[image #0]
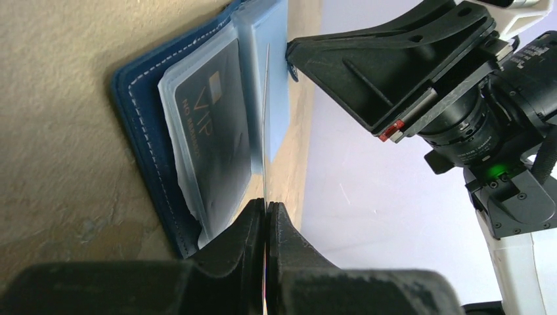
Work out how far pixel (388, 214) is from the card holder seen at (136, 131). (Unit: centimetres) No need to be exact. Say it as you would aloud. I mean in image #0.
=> Sixty-six centimetres
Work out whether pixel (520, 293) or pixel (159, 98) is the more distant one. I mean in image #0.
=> Pixel (520, 293)
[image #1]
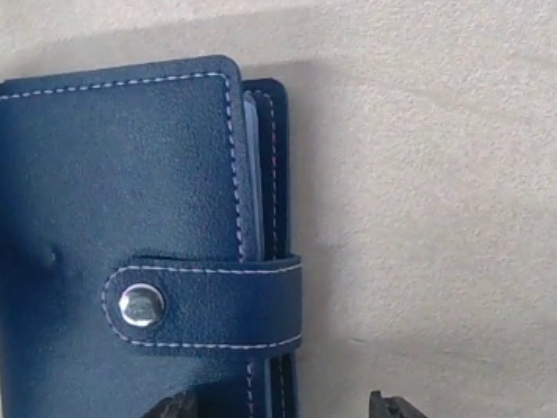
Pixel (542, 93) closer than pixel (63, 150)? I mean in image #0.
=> Nope
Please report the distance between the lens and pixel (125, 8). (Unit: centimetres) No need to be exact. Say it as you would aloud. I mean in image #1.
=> Eighteen centimetres
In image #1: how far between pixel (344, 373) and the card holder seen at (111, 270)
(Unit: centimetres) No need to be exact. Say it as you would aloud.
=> Six centimetres
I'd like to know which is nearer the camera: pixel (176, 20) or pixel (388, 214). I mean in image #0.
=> Pixel (176, 20)
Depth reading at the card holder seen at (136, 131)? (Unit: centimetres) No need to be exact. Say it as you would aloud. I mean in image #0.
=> Eight centimetres
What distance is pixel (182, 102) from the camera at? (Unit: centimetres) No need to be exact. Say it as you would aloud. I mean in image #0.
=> Nine centimetres
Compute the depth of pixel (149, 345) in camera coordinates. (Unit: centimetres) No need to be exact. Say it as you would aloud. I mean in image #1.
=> Fifteen centimetres
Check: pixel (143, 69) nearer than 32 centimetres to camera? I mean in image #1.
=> Yep
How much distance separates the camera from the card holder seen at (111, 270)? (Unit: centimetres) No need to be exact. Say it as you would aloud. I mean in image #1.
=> Fifteen centimetres
